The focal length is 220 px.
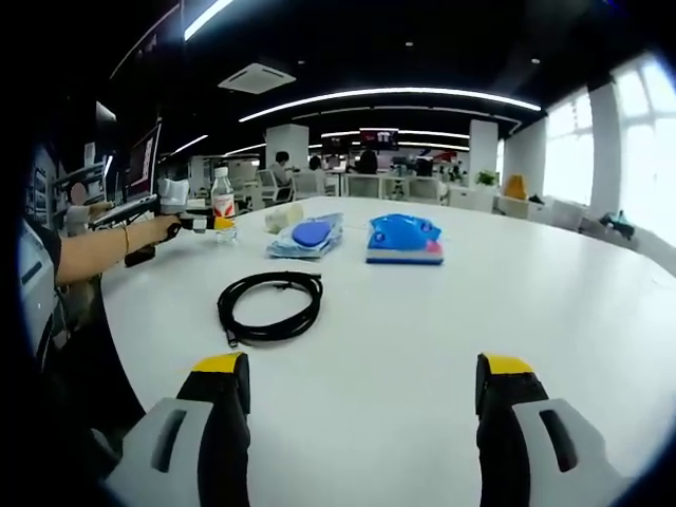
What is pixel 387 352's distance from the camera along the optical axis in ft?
0.616

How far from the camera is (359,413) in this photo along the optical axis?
0.129 meters

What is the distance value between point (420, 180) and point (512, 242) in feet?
9.319

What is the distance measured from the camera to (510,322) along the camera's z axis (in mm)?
211

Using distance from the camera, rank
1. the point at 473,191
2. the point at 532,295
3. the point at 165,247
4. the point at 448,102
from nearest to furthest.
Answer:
the point at 532,295 → the point at 165,247 → the point at 473,191 → the point at 448,102

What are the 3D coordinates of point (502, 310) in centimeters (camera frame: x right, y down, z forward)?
(18.6, 6.7, 23.6)

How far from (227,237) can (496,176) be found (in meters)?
4.896

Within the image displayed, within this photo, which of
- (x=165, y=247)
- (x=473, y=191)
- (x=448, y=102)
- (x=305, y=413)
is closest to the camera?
(x=305, y=413)

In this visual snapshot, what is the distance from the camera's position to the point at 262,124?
4951 mm

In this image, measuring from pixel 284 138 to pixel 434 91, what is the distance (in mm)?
3880

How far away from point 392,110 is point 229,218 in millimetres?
5833

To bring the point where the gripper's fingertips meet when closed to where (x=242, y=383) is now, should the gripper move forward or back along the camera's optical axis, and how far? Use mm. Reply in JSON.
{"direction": "back", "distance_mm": 49}

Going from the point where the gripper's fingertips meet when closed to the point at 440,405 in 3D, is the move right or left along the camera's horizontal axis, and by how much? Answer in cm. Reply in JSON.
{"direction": "right", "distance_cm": 5.1}

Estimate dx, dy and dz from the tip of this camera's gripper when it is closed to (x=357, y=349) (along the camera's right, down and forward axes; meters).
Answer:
(-0.010, 0.028, 0.065)

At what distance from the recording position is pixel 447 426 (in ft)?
0.367

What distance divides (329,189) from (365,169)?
3.240ft

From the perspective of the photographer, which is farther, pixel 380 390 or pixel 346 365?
pixel 346 365

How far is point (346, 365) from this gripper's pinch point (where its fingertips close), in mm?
61

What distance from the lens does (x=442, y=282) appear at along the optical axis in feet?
1.022

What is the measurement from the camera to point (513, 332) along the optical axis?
195 mm

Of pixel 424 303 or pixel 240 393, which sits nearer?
pixel 240 393

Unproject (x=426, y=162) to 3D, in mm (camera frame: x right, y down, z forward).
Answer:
(1109, -1509, 3197)

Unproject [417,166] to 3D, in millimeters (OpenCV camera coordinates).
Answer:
(979, -1446, 3254)

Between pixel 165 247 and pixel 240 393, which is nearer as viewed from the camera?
pixel 240 393

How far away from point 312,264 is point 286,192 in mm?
3756

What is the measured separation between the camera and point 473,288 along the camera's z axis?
0.952ft

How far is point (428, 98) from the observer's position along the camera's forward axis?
4.019 meters
